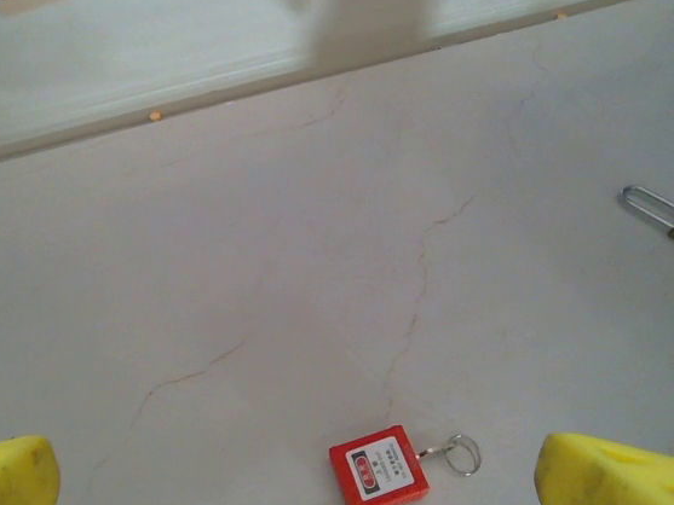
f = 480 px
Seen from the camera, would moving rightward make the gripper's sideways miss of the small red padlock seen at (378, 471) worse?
no
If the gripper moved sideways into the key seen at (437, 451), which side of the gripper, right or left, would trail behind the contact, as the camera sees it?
left
